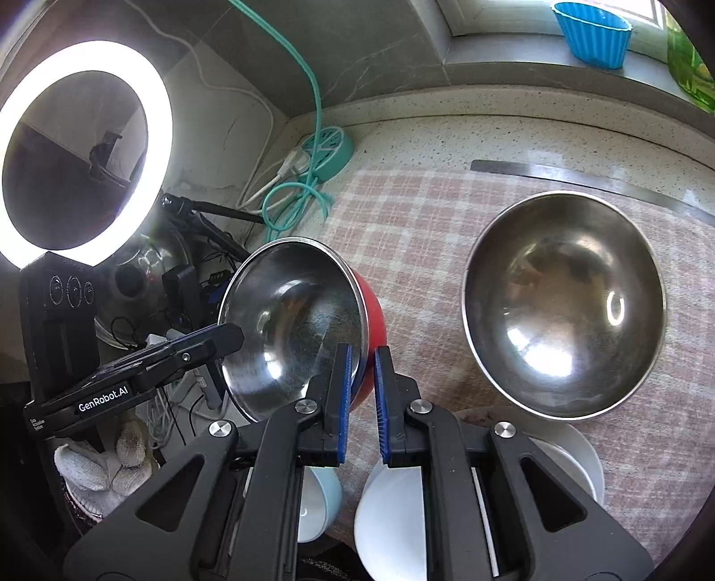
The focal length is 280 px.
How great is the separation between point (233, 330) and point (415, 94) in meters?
0.381

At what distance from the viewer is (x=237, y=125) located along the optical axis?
0.416 meters

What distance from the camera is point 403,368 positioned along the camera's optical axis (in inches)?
9.23

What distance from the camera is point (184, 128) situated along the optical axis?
34.2 cm

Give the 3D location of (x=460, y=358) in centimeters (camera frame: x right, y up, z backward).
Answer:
(8.2, -5.6, -20.9)

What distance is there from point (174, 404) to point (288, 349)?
491 millimetres

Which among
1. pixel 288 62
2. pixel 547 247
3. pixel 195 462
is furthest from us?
pixel 288 62

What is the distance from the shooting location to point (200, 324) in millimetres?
321

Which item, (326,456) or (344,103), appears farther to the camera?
(344,103)

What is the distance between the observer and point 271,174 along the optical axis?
487 mm

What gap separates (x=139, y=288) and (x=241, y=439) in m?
0.563

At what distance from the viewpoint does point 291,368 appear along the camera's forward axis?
168mm

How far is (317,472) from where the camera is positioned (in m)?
0.185

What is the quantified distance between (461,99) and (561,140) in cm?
14.7

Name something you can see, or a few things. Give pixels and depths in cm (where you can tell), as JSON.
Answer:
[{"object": "light blue bowl", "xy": [320, 501]}, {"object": "power strip", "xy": [326, 148], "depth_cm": 40.8}, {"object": "large steel bowl", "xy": [563, 304]}, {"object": "white bowl", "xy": [393, 523], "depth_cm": 16.0}, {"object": "ring light", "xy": [90, 148]}]

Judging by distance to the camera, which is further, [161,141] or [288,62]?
[288,62]

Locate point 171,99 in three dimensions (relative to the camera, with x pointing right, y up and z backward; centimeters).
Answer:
(-30.6, 30.9, -29.6)

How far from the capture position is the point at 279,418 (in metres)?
0.069
